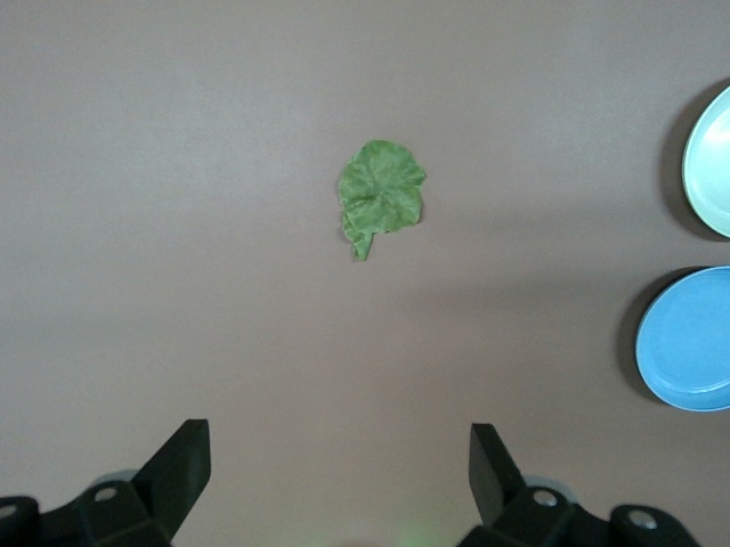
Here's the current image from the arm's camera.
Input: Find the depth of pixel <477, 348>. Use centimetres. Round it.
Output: About 59 cm.
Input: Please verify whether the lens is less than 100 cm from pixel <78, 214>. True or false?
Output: True.
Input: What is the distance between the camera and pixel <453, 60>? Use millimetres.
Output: It's 515 mm away.
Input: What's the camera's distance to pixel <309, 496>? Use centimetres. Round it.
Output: It's about 65 cm away.
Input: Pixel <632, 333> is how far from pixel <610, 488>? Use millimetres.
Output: Approximately 238 mm.
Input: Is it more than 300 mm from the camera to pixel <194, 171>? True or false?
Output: True.
